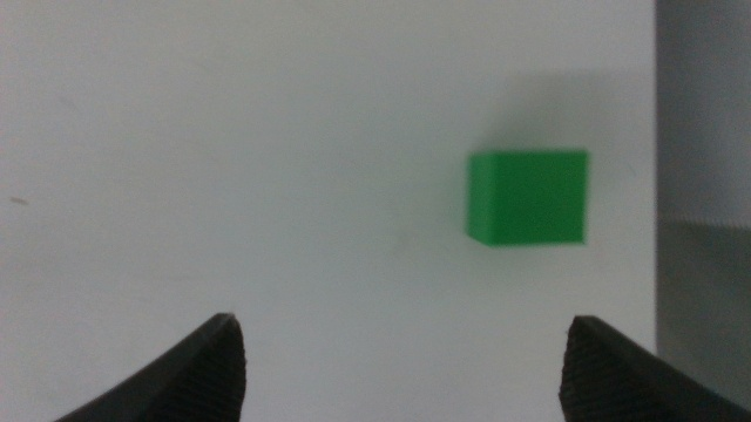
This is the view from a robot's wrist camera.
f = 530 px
Operator: How far is the green cube from where the picture was taken?
Robot: 10.3 in
Operator: Please check if the fingers are aligned to the green cube within 1 in.
Robot: Nope
